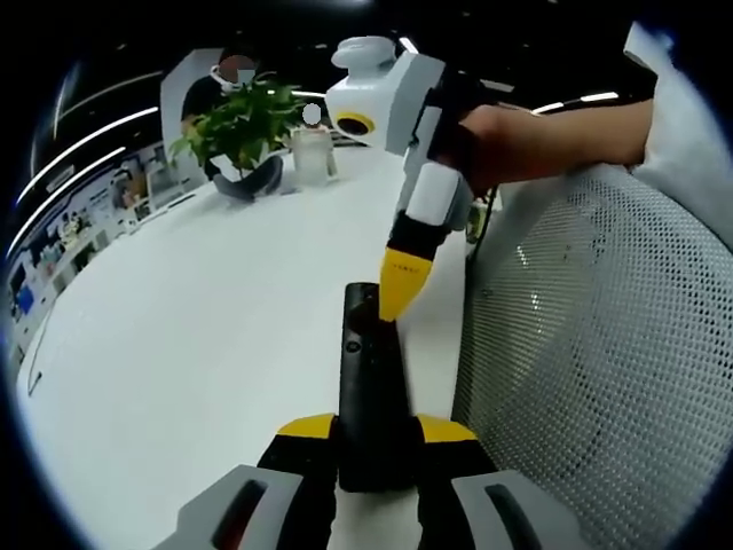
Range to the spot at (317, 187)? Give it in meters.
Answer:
0.502
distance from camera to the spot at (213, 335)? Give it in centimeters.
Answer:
17.3
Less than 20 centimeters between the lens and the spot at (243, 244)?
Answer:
No
